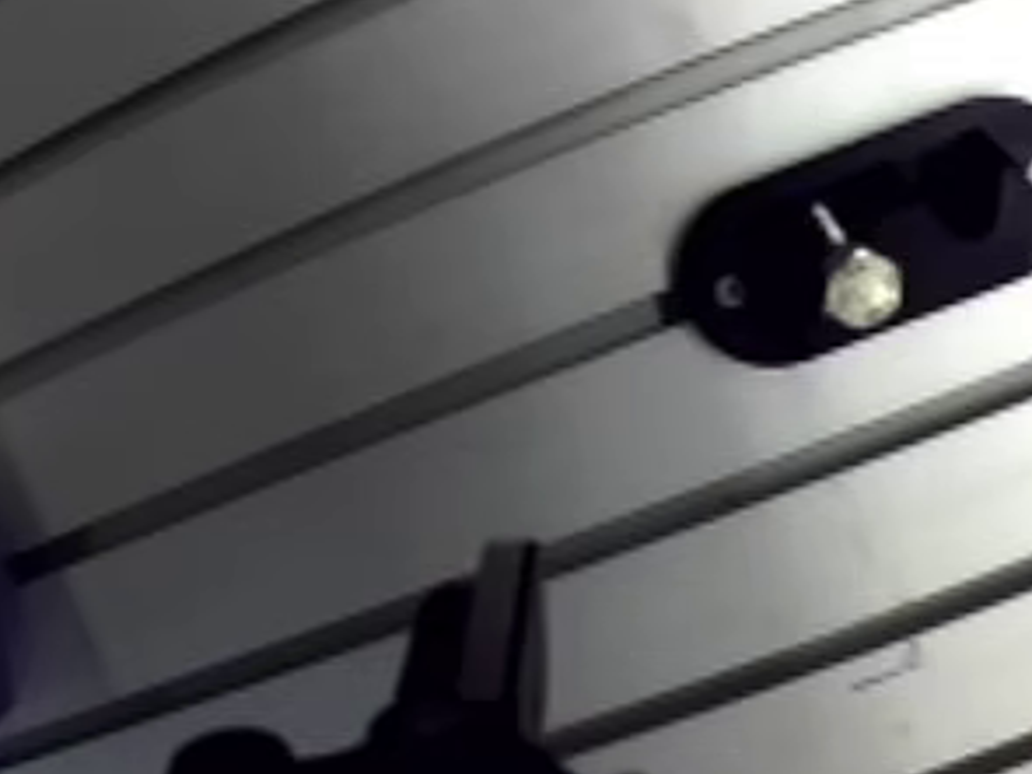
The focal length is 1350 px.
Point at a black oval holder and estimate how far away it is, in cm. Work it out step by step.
Pixel: (753, 302)
Opposite edges: (844, 145), (909, 319)
Span in the image = √((909 − 844)² + (319 − 145)²) = 186 px
True span ≈ 4.5 cm
Distance from the camera = focal length × true span ÷ span in the image = 1350 × 4.5 ÷ 186 = 32.7 cm
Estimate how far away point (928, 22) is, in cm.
31.4
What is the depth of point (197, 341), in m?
0.34
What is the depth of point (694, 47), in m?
0.32
